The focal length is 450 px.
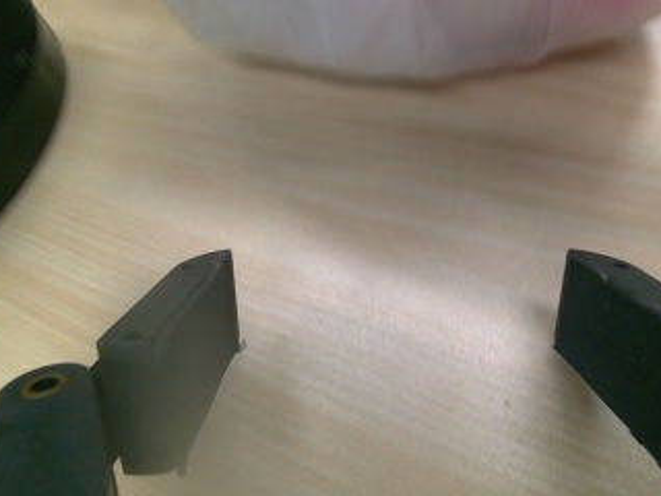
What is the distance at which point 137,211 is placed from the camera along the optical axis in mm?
172

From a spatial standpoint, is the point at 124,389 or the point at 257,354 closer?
the point at 124,389

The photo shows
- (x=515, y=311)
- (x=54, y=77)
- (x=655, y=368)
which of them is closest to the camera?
(x=655, y=368)

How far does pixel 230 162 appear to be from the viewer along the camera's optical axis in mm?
175

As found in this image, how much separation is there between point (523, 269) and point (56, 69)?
20.9 cm

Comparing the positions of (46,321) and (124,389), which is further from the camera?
(46,321)

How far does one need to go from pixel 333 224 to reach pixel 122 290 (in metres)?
0.076

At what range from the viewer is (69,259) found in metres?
0.167

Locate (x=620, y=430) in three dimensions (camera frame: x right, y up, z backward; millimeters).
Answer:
(76, -48, -113)

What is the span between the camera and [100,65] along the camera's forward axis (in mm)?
212

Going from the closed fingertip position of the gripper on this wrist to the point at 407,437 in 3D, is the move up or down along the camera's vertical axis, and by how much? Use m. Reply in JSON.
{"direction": "down", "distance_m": 0.045}

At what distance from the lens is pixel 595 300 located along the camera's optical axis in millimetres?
83

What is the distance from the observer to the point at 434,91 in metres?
0.175

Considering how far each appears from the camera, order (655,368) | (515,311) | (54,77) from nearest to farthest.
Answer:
(655,368), (515,311), (54,77)

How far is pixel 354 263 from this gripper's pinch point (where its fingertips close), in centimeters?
3.6

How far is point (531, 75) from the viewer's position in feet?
0.560

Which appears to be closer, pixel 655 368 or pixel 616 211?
pixel 655 368

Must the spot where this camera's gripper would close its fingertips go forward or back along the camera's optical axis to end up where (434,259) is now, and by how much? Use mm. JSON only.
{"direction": "forward", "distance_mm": 32}

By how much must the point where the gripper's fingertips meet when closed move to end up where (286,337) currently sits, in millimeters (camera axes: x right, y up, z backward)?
(-29, -21, -28)

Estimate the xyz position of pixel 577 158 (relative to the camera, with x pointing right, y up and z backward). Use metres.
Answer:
(0.086, 0.031, -0.151)

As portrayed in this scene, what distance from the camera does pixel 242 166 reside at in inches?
6.82

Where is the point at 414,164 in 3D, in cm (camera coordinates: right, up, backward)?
(3.0, 3.0, -16.1)

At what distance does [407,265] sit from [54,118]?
6.49 inches

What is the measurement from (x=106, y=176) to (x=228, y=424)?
11.1 centimetres

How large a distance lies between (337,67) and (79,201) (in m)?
0.113

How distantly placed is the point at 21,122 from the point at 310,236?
127mm

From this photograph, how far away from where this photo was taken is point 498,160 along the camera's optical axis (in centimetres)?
15.6
